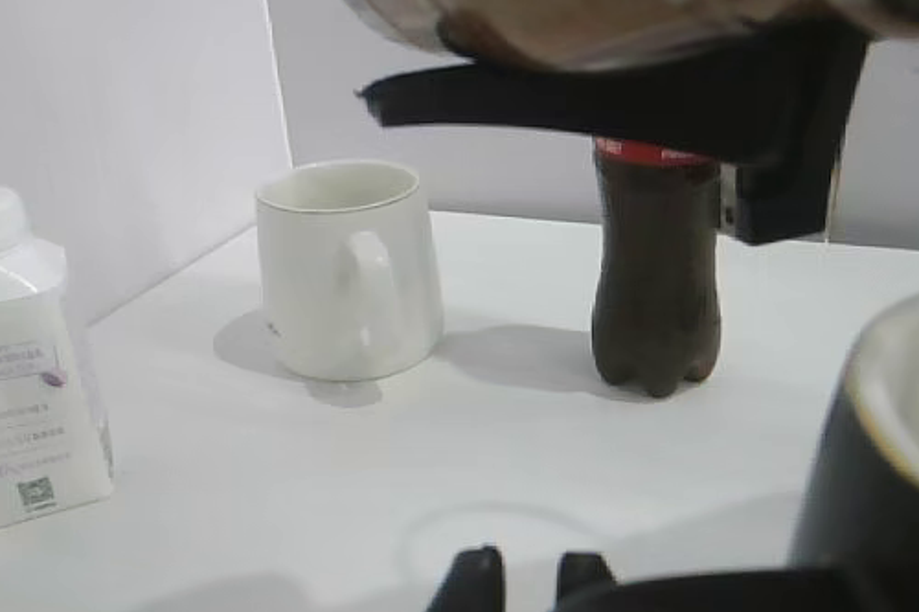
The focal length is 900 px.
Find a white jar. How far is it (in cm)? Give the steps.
Pixel: (2, 357)
Edges: (16, 195), (16, 522)
Apparent size = 522 − 195 = 327 px
Actual size ≈ 12.5 cm
Depth = focal length × actual size ÷ apparent size = 900 × 12.5 ÷ 327 = 34.4 cm
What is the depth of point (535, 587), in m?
0.315
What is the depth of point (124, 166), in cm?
52.5
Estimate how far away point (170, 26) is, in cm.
55.2
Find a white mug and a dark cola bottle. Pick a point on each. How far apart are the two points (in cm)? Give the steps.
White mug: pixel (346, 267), depth ≈ 41.2 cm
Dark cola bottle: pixel (655, 267), depth ≈ 39.6 cm
Gap across the image ≈ 13.8 cm
Depth gap = 41.2 − 39.6 = 1.6 cm
Total distance = √(gap across the image² + depth gap²) = √(13.8² + 1.6²) = 13.9 cm
